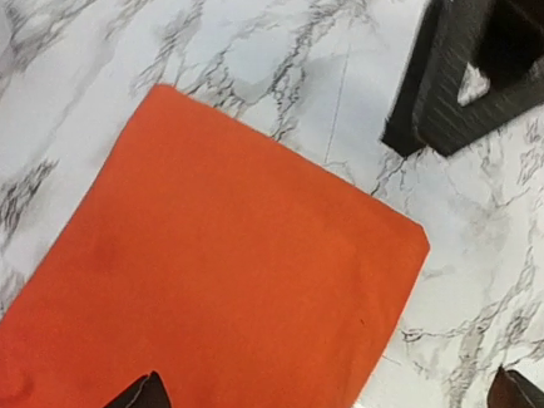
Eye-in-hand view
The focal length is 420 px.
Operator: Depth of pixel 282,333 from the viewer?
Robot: 0.220 meters
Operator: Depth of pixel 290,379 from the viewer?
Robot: 0.211 meters
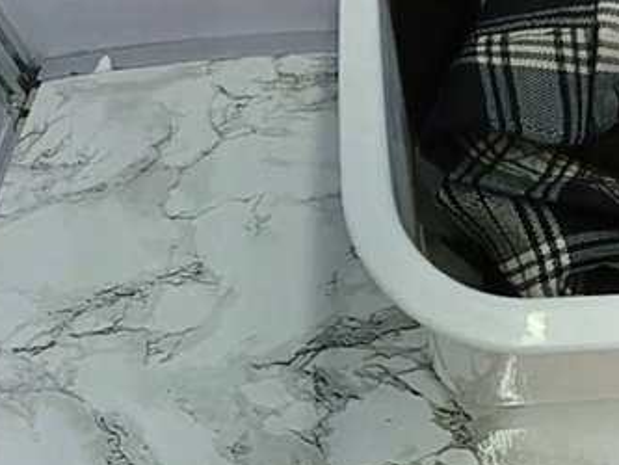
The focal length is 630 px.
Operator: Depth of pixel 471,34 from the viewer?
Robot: 0.216 meters
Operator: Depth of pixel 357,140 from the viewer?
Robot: 0.154 meters
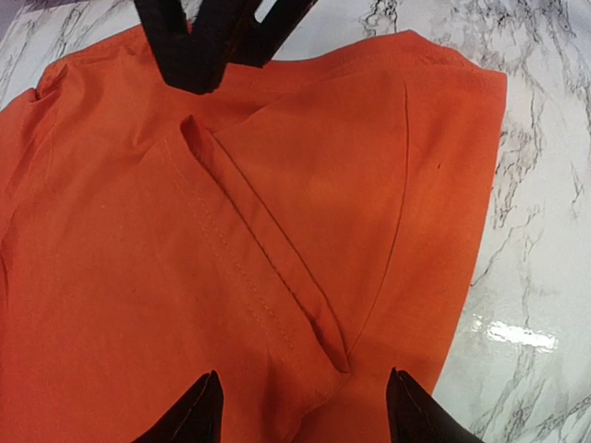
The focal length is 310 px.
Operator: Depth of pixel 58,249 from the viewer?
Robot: 0.163 meters
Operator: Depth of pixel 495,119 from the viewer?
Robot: 0.133 meters
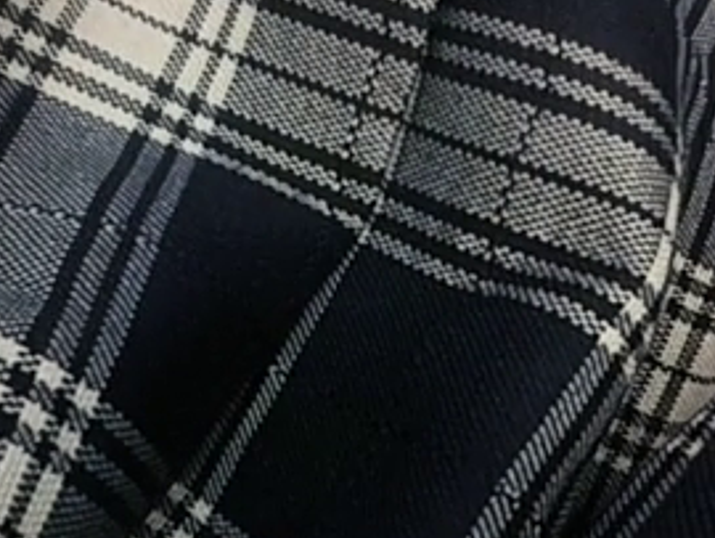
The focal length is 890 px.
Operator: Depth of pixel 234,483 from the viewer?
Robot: 0.121 meters
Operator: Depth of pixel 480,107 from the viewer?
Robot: 0.123 meters
